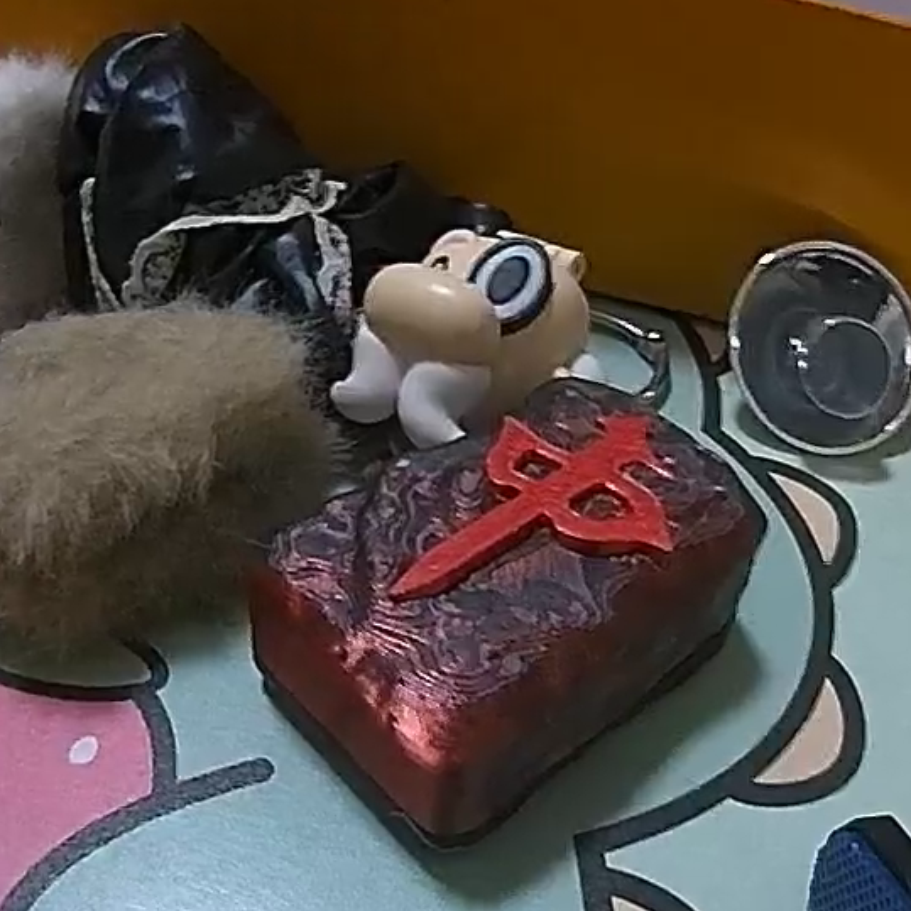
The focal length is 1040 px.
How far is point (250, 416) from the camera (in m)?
0.131
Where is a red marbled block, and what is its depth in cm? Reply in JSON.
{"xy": [511, 614], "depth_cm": 10.9}
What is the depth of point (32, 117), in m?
0.170
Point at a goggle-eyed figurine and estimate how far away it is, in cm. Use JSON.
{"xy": [458, 343], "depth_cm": 13.8}
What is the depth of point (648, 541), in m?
0.114
